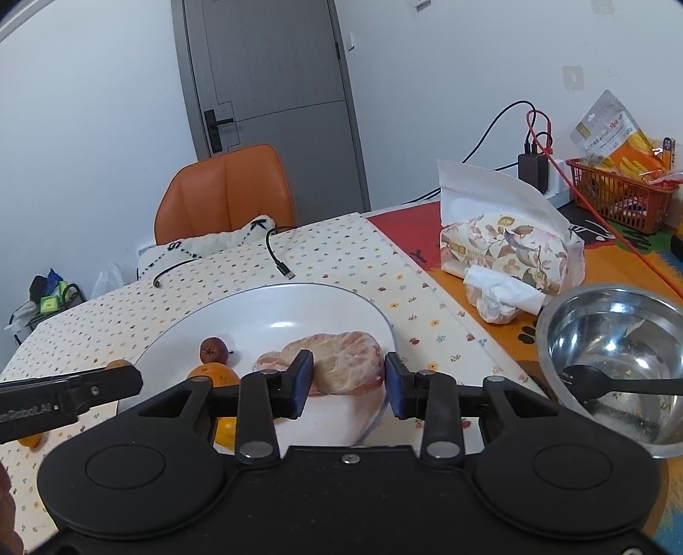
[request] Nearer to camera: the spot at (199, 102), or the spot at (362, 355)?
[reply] spot at (362, 355)
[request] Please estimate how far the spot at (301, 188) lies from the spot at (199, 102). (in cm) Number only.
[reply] 75.6
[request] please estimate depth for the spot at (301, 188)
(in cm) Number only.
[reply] 171.2
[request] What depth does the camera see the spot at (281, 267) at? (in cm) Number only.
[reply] 39.1
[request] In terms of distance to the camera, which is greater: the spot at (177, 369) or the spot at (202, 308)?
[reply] spot at (202, 308)
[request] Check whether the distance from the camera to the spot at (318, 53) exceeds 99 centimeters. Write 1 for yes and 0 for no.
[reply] 1
